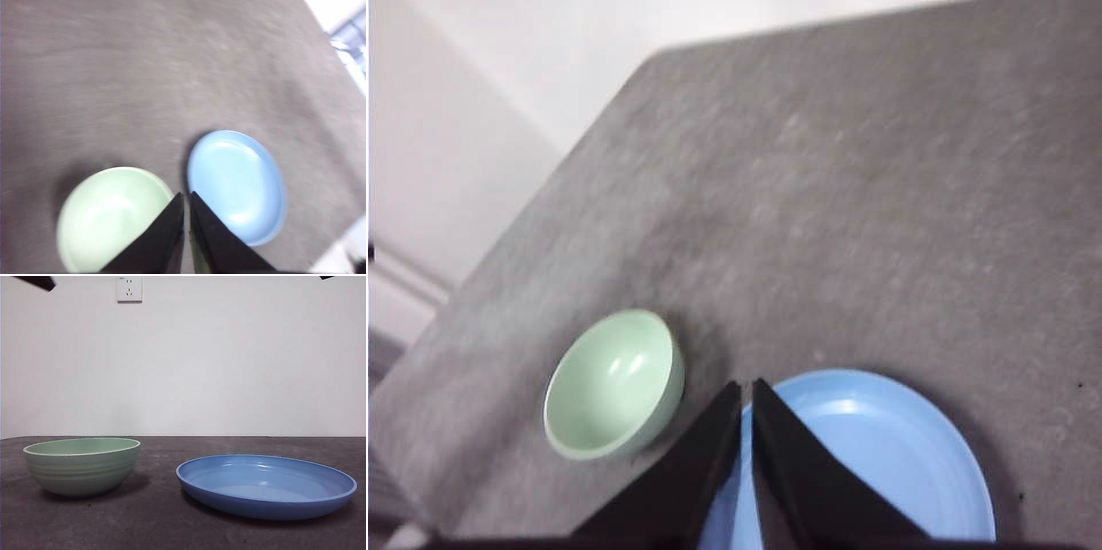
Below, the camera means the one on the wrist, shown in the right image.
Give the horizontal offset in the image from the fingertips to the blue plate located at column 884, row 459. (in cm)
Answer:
Right: 9.5 centimeters.
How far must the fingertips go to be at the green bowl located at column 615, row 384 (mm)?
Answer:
414 millimeters.
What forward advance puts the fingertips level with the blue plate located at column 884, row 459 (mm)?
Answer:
179 millimeters.
